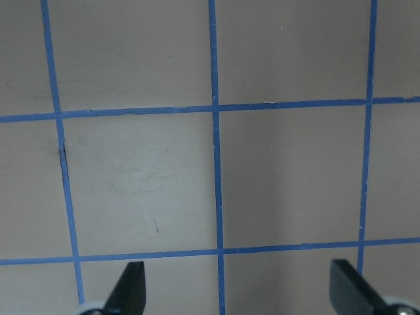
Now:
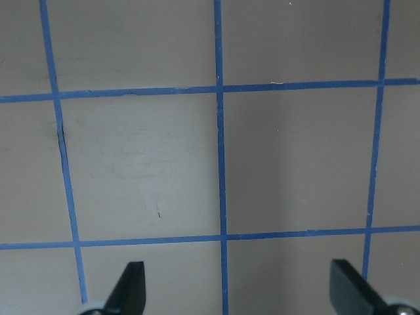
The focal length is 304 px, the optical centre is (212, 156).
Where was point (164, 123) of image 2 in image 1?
[162, 140]
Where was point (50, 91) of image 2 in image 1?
[52, 111]
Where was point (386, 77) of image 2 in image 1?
[373, 96]
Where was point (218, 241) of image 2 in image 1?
[215, 255]
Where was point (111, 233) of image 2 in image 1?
[111, 248]
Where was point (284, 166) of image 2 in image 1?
[278, 181]
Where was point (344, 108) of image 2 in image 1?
[335, 126]
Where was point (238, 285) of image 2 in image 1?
[235, 298]
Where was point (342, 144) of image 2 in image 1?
[333, 160]
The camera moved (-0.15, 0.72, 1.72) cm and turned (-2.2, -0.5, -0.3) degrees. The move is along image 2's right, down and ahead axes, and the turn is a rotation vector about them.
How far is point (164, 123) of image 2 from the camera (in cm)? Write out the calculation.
Match in image 1: (162, 140)
Lens distortion: small
Corrected for the turn = (162, 140) rotated by (2.2, 0.5, 0.3) degrees = (165, 128)
Disparity in y = 128 - 123 = 5 px, too small to triangulate
Depth by eye ≈ 45.8 cm
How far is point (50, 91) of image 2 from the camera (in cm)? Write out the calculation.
Match in image 1: (52, 111)
Lens distortion: small
Corrected for the turn = (52, 111) rotated by (2.2, 0.5, 0.3) degrees = (55, 98)
Disparity in y = 98 - 91 = 7 px, too small to triangulate
Depth by eye ≈ 44.5 cm
